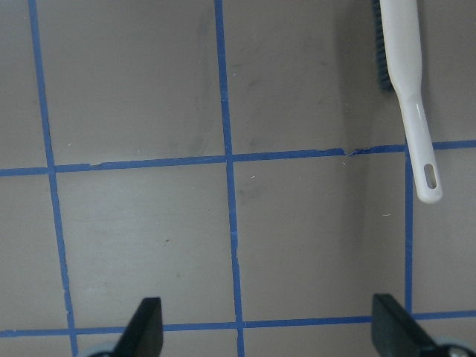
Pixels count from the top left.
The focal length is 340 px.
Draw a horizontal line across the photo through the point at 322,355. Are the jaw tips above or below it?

above

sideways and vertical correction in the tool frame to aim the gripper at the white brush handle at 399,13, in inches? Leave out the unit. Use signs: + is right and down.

(6.5, -8.7)

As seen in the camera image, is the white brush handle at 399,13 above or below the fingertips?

above

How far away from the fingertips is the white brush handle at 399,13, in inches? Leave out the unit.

14.5

